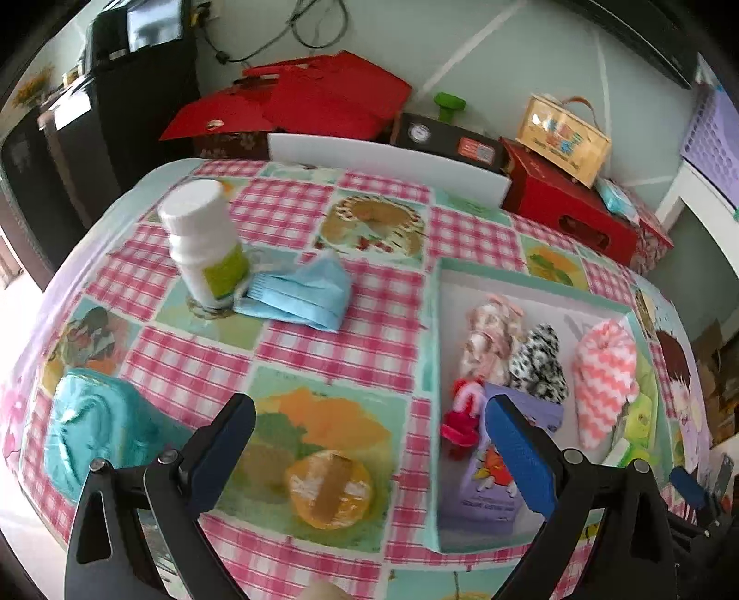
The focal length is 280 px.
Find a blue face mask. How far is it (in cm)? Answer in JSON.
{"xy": [311, 294], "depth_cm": 21.6}
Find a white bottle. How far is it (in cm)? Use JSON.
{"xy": [206, 250], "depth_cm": 17.6}
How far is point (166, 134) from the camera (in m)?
0.406
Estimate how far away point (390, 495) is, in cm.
15.9
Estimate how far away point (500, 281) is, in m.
0.251
